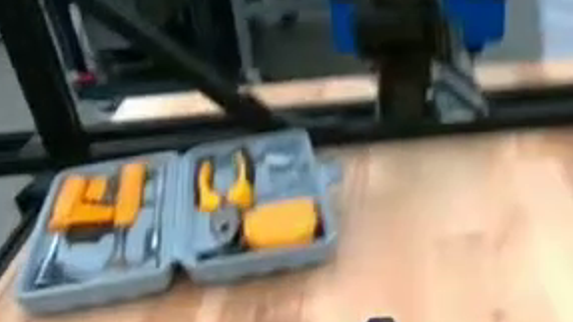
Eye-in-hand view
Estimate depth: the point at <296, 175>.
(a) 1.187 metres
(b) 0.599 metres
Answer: b
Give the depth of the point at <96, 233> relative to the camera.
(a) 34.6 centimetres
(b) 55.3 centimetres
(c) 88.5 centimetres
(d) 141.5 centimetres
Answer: b
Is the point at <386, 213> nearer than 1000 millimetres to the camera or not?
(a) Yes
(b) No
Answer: a
